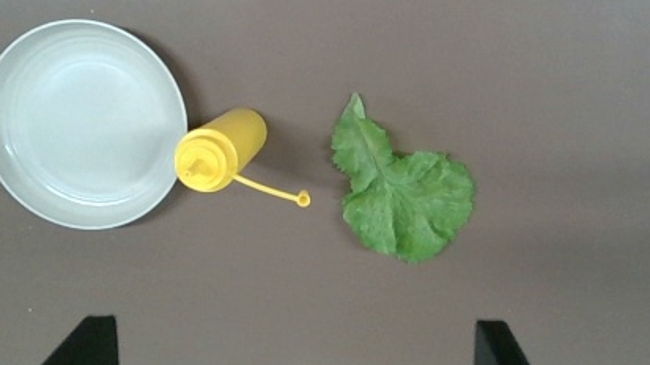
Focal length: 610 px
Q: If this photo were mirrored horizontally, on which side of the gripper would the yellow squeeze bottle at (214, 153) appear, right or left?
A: right
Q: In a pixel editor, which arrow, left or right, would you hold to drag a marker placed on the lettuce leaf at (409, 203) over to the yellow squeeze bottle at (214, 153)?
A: left
